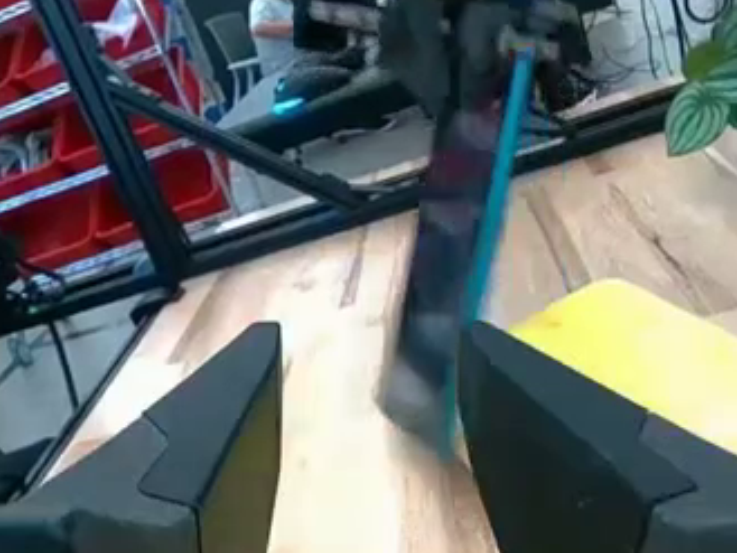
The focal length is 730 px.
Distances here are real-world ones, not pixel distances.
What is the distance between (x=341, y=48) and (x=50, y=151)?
3.011 m

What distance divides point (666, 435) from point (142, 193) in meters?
0.771

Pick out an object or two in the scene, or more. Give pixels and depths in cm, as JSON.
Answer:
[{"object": "tablet", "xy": [458, 276], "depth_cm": 36.7}]

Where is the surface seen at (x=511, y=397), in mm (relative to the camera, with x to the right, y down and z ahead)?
(16, 14, 87)

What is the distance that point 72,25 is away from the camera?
0.716 metres

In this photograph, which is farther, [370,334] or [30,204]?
[30,204]

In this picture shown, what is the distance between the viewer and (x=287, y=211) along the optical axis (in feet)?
2.800

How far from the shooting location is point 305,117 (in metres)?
1.081

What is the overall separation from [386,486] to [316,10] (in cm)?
28.8

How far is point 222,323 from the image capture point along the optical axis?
66.8 centimetres

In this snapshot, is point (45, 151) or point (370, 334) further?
point (45, 151)

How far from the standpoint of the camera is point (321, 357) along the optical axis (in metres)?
0.545

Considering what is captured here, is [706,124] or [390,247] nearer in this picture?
[706,124]

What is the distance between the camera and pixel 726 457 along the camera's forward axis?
0.070m

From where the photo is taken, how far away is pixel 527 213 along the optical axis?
65.3 centimetres

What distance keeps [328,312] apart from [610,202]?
0.249m

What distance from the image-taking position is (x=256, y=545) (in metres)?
0.082

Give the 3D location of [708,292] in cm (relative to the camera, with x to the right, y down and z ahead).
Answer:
(20.1, 0.9, 45.1)
